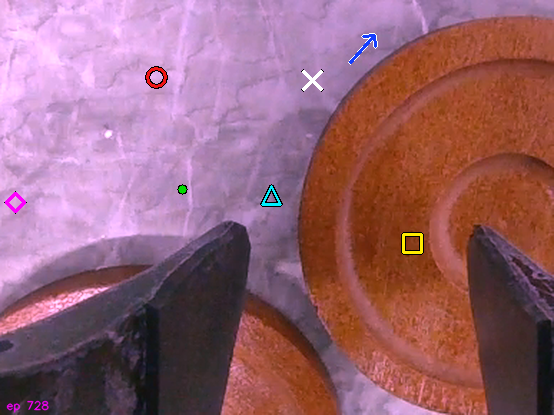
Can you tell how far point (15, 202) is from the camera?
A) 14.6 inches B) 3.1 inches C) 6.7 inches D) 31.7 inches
C
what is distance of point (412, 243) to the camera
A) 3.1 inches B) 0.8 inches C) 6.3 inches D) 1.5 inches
C
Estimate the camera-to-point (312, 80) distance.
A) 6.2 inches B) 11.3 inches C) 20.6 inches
A
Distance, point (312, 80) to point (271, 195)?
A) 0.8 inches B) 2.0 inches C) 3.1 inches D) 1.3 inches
D
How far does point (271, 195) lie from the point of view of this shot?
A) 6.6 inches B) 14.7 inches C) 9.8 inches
A
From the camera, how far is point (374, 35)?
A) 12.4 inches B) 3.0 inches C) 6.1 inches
C
